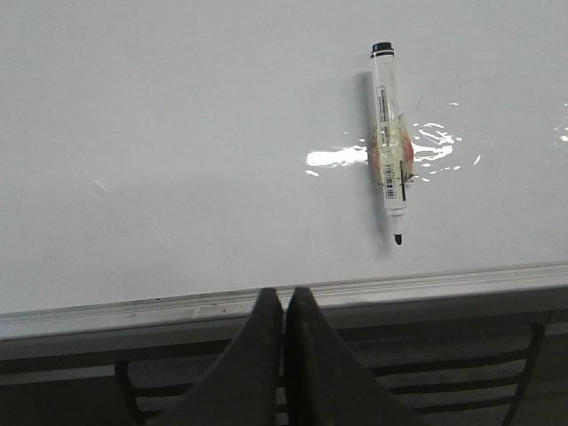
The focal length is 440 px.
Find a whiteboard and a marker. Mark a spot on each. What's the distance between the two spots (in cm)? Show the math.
Whiteboard: at (184, 139), depth ≈ 31.9 cm
Marker: at (391, 155), depth ≈ 29.3 cm
Difference across the image ≈ 14.6 cm
Depth difference = 31.9 - 29.3 = 2.6 cm
Straight-line distance = √(difference across the image² + depth difference²) = √(14.6² + 2.6²) = 14.8 cm
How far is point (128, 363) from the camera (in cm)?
39.1
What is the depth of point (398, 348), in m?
0.404
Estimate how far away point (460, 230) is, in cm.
32.0
